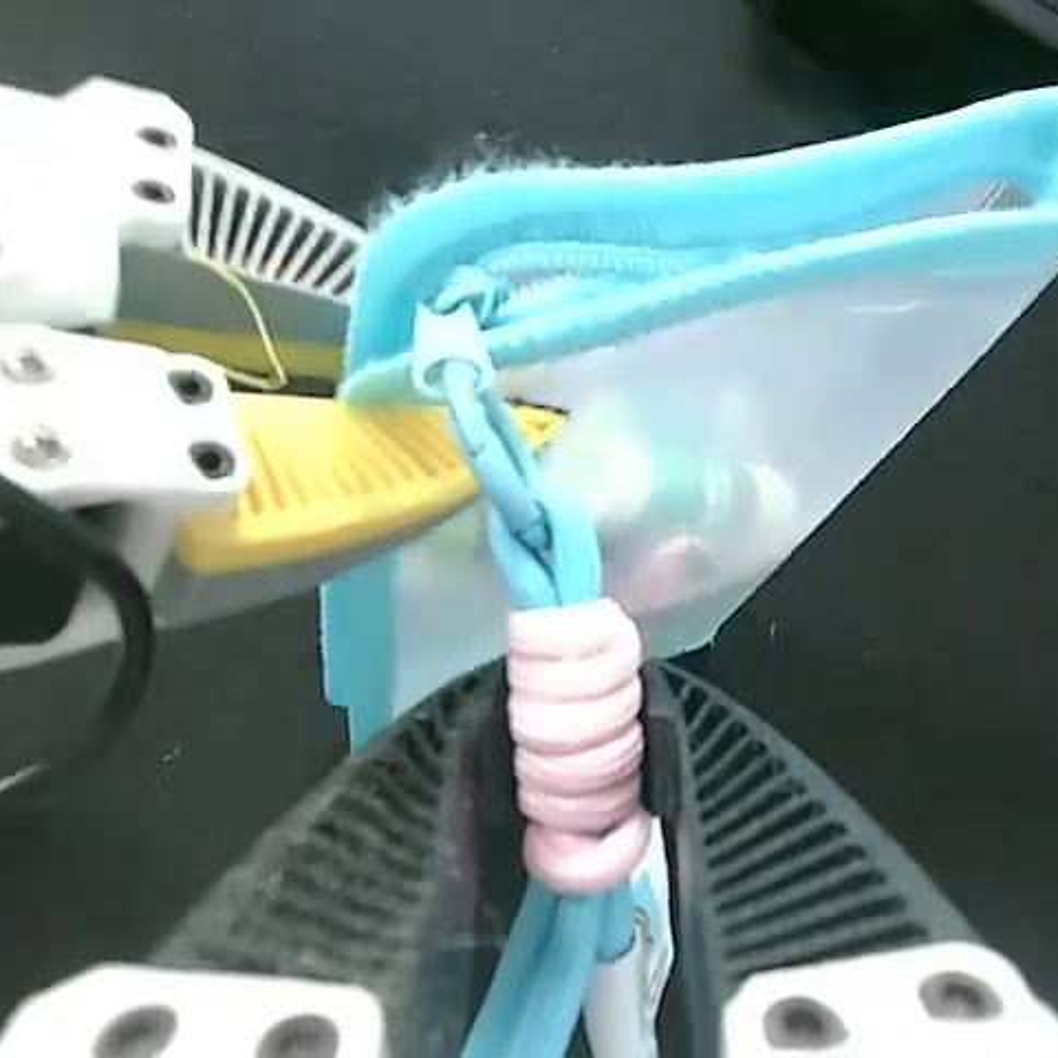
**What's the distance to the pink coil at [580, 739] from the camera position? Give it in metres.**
0.120m.

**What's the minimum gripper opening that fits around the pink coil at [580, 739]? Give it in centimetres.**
1.6cm.

